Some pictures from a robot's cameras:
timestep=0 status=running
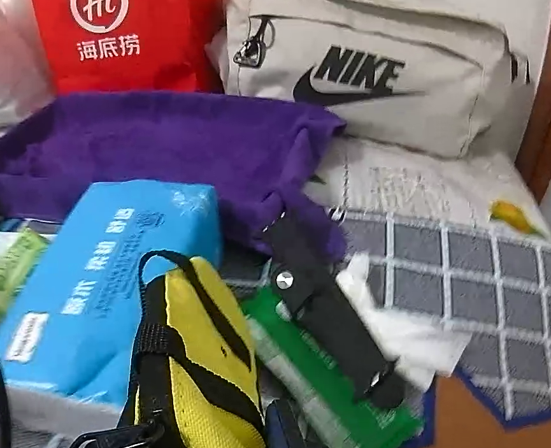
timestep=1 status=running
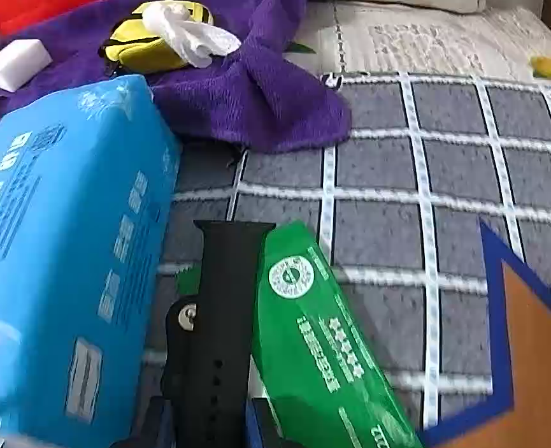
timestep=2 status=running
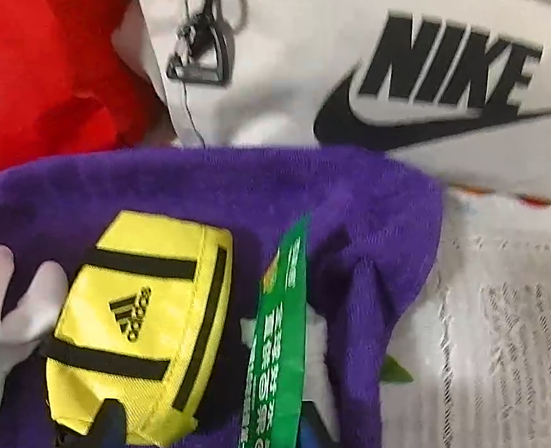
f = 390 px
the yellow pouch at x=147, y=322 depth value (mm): 154
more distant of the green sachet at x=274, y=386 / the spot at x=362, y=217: spot at x=362, y=217
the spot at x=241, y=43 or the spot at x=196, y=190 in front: spot at x=241, y=43
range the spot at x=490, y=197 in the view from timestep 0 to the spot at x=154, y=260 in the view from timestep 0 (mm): 355
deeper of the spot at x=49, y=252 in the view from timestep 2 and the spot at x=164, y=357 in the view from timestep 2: spot at x=49, y=252 in the view from timestep 2
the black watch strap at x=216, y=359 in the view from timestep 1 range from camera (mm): 119
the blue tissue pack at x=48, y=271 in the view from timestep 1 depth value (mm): 96
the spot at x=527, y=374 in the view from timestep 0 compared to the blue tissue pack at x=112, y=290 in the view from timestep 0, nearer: blue tissue pack at x=112, y=290 in the view from timestep 0
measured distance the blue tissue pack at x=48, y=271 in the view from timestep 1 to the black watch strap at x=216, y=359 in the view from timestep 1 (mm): 59
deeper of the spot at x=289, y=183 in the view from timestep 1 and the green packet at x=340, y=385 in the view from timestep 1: spot at x=289, y=183 in the view from timestep 1
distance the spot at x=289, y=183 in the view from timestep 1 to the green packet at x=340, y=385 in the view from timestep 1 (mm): 92
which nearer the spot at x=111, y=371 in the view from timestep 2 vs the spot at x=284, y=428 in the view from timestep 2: spot at x=284, y=428 in the view from timestep 2
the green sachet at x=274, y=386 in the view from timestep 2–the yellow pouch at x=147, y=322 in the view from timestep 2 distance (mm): 67
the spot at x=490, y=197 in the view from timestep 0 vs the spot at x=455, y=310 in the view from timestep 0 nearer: spot at x=455, y=310 in the view from timestep 0
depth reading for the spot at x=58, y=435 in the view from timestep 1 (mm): 82
